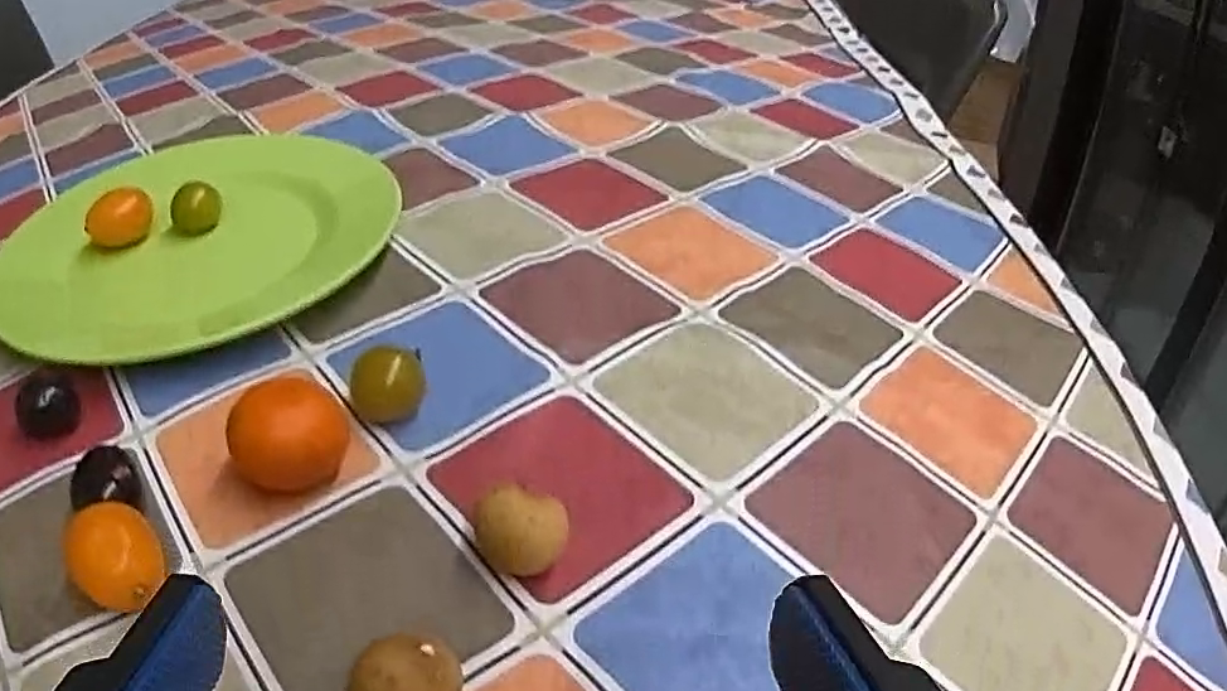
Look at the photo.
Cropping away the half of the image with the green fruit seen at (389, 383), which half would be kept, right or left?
Right
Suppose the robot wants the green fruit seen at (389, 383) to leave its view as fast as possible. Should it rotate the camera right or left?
Right
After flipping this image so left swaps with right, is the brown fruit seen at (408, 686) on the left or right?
Right
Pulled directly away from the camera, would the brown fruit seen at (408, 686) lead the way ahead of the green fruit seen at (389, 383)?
No
